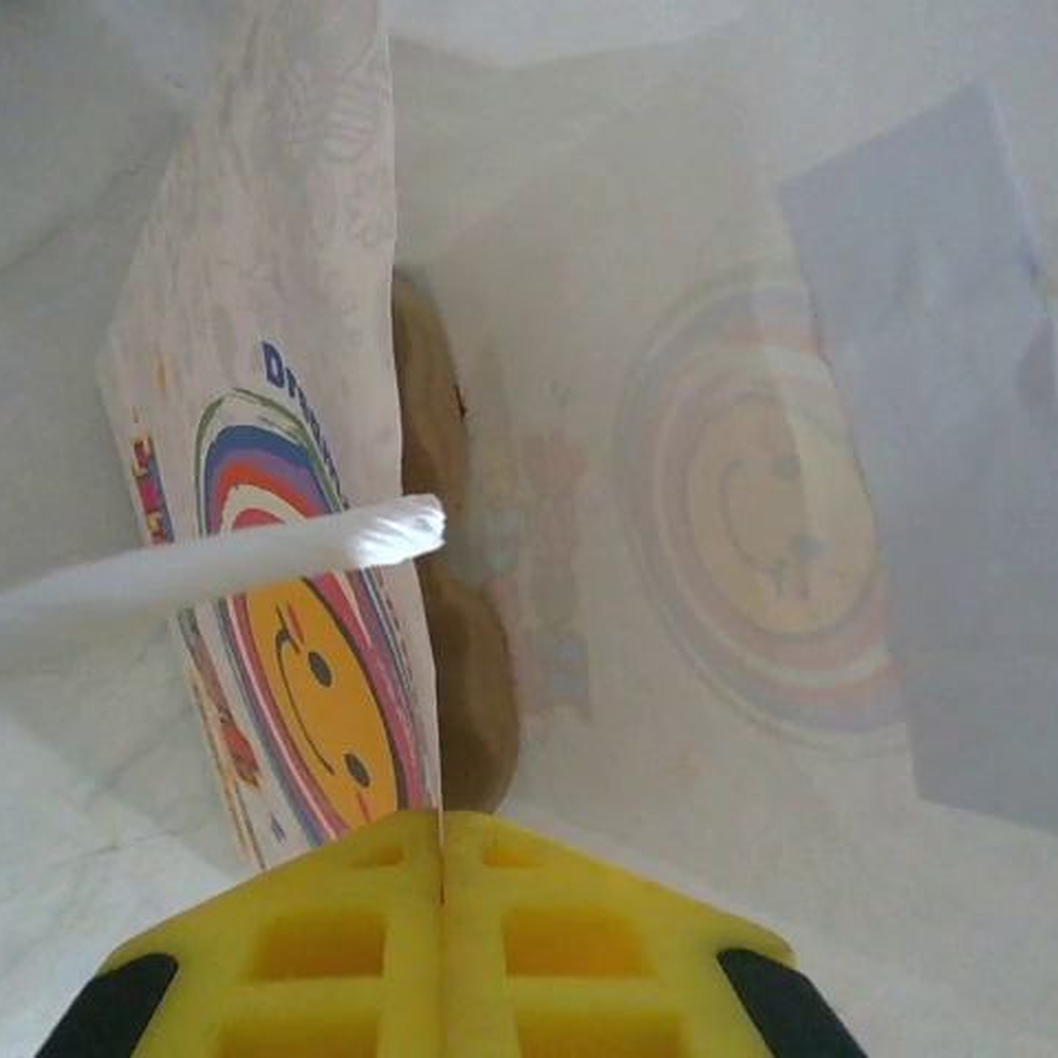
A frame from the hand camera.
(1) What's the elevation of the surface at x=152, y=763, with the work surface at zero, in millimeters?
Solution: 0
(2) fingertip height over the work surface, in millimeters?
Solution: 262
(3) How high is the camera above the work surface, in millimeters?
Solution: 351
